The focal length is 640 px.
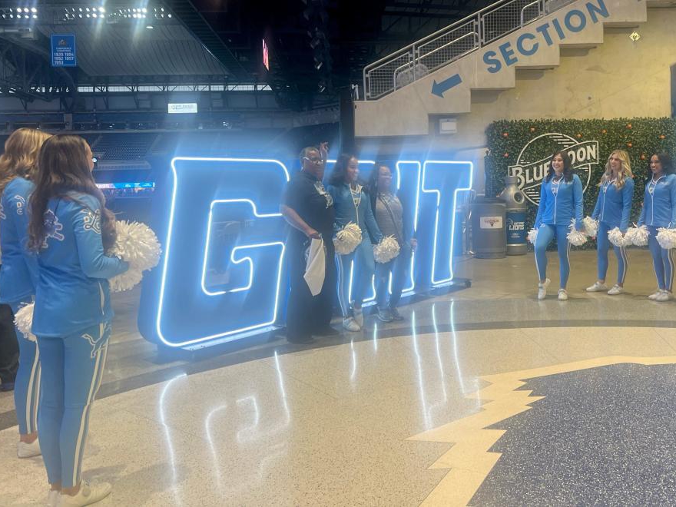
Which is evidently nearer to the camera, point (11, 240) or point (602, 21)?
point (11, 240)

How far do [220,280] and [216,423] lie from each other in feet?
13.1

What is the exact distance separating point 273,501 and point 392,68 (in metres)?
11.3

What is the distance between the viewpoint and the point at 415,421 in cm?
359

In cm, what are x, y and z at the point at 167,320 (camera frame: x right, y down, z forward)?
(-135, 53, 507)

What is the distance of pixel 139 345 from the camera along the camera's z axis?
572 centimetres

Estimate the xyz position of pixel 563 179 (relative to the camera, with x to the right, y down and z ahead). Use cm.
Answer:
(244, -80, 688)

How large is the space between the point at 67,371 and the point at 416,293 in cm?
562

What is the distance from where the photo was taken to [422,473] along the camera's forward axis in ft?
9.57

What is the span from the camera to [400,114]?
12.4 m

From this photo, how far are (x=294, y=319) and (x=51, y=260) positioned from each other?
311 cm

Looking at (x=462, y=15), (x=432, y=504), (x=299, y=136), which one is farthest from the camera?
(x=299, y=136)

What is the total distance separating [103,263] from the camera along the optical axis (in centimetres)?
252

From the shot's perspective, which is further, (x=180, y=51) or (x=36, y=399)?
(x=180, y=51)

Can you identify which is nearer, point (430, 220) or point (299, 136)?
point (430, 220)

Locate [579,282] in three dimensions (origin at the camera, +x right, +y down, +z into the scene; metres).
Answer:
(3.19, 0.38, 8.37)

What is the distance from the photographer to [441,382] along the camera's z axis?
14.1 ft

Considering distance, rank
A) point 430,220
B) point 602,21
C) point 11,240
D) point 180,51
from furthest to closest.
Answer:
point 180,51
point 602,21
point 430,220
point 11,240

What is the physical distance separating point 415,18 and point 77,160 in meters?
19.6

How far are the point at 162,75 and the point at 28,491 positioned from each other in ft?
82.1

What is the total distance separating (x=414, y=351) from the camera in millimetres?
5143

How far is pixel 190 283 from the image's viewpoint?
16.9 feet

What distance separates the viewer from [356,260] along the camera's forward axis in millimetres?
6076
